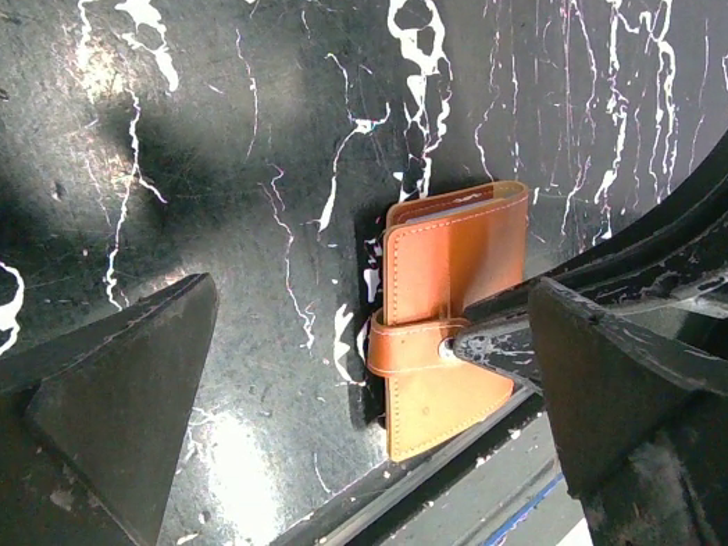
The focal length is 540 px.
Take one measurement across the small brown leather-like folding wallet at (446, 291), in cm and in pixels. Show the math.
Physical size ≈ 11.0 cm
Edge pixels: (434, 445), (455, 192)
Apparent size = √((455 - 434)² + (445 - 192)²) = 254 px
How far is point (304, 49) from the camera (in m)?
0.17
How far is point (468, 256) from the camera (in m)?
0.21
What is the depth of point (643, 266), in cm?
17.8
